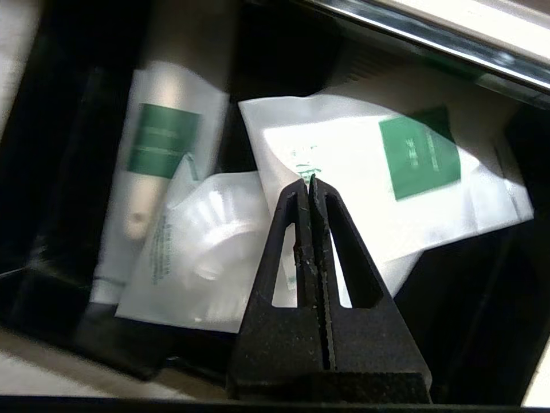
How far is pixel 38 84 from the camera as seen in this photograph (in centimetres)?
13.7

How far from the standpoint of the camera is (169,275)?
141 mm

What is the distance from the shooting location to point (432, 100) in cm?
14.1

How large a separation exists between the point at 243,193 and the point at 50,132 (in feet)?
0.273

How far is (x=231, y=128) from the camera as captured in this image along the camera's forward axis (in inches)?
6.36

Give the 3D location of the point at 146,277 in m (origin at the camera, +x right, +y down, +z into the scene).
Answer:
(-0.049, 0.028, 0.143)

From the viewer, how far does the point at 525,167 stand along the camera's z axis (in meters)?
0.146

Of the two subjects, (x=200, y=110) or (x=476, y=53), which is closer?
(x=476, y=53)

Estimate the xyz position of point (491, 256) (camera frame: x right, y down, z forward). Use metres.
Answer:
(0.094, 0.022, 0.159)

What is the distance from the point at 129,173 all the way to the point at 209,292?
0.059 metres

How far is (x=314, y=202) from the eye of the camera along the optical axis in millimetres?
117

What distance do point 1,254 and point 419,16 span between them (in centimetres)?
17.3

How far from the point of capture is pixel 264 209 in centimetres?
14.2

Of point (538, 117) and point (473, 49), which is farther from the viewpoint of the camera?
point (538, 117)

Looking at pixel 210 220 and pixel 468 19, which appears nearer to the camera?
pixel 468 19

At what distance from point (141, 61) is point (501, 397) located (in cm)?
19.1

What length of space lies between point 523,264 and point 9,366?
9.21 inches

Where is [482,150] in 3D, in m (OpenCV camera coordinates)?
(0.079, -0.021, 0.141)

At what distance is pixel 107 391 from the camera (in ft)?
0.572

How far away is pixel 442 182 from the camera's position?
138 millimetres

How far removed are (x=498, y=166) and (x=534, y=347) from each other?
66 millimetres
